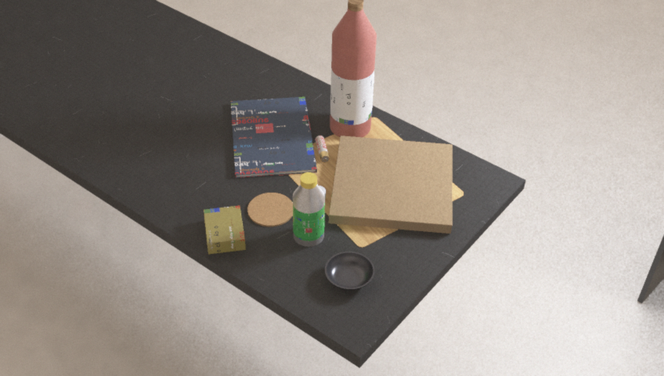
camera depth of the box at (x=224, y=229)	1.62m
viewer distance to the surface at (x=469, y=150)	2.76m
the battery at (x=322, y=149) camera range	1.81m
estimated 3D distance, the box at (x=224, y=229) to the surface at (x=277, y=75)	0.53m
